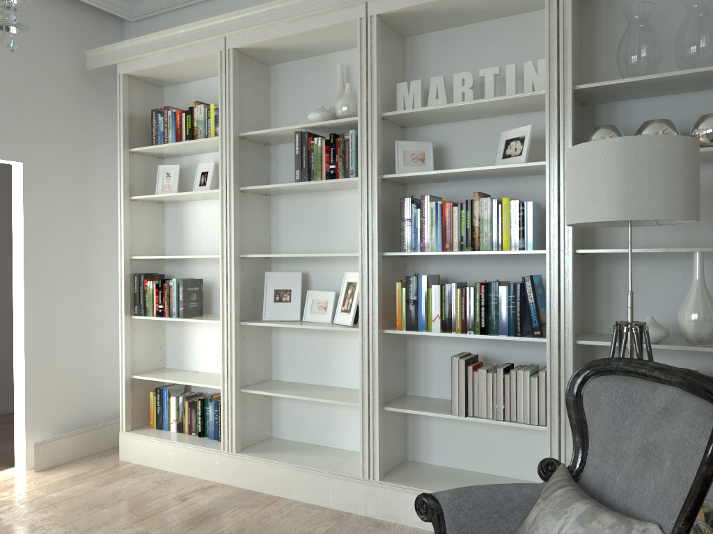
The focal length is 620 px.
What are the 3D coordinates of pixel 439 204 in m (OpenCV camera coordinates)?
(0.42, -0.32, 3.12)

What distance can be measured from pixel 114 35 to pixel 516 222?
343 cm

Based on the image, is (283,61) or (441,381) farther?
(283,61)

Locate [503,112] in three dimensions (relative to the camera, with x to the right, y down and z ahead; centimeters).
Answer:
(76, -80, 320)

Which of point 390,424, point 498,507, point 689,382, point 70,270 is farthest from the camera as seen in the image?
point 70,270

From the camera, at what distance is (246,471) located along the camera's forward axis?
12.0 ft

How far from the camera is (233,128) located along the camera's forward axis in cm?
369

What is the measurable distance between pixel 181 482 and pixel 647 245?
2955 millimetres

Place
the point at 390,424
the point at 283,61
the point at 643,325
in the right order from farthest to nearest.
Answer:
the point at 283,61, the point at 390,424, the point at 643,325

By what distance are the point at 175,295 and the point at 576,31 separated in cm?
283

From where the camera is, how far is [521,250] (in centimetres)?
289

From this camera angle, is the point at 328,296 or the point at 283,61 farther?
the point at 283,61

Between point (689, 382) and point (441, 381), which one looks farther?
point (441, 381)

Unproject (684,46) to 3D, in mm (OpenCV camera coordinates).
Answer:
(1406, -944, 2645)

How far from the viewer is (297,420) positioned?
3941mm

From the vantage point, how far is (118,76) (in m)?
4.19

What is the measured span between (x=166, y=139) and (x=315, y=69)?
45.5 inches

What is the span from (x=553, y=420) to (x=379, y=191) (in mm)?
1404

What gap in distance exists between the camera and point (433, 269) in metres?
3.47

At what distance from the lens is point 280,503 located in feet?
11.3

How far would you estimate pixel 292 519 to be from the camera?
322 centimetres

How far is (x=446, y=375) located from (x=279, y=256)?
118 centimetres

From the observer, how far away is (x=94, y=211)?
4.47m
